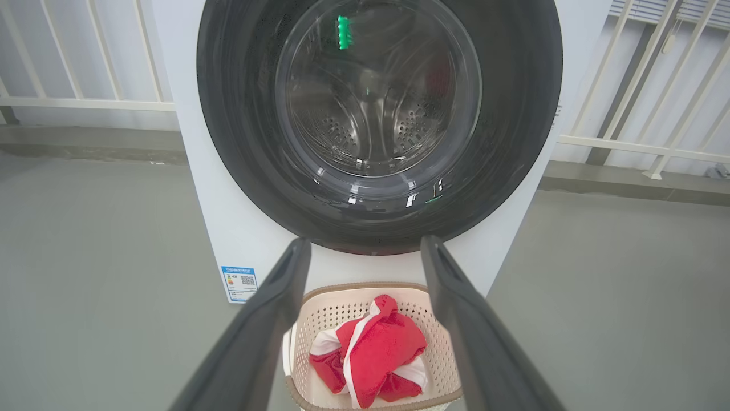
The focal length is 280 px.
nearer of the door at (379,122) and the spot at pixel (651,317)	the door at (379,122)
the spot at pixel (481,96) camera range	15.3 in
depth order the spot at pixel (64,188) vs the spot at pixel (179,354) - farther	the spot at pixel (64,188)
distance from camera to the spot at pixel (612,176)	52.8 in
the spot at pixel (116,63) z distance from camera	41.0 in
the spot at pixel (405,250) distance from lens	19.5 in
